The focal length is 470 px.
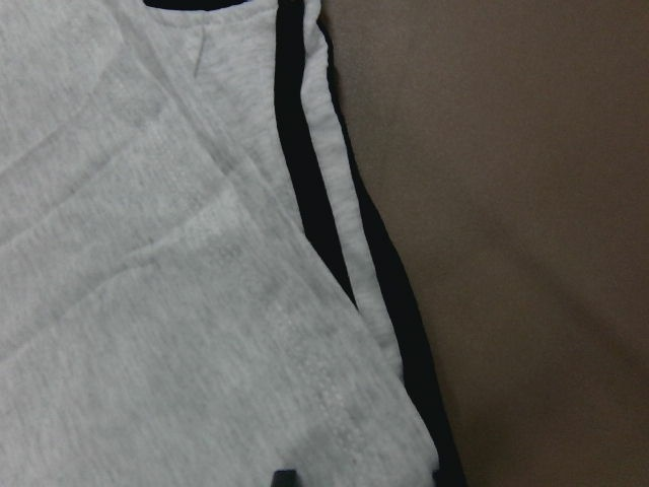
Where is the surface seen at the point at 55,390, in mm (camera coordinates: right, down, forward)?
(-99, 54, 171)

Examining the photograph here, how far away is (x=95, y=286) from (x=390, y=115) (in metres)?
0.126

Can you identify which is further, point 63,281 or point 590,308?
point 63,281

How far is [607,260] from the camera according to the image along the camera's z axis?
0.493 feet

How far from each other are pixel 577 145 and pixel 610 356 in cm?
6.9

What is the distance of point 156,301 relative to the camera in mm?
169

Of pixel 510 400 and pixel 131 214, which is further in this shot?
pixel 131 214

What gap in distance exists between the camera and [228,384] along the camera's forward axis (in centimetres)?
15.9

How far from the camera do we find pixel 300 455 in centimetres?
15.0

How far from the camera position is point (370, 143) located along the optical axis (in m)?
0.169

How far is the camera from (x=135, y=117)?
18.2 cm

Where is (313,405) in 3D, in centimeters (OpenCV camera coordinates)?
(-0.4, 5.3, 15.2)

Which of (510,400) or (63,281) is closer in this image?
(510,400)

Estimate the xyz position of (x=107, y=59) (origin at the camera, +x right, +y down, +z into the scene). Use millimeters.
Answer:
(-88, -74, 189)

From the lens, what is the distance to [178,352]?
6.47 inches

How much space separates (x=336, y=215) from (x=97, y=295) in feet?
0.306

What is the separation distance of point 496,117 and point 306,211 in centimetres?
7.4

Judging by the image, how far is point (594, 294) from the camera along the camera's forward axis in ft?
0.490

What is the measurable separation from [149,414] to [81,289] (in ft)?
0.175

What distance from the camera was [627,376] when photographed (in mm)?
144

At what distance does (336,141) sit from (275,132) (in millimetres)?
24
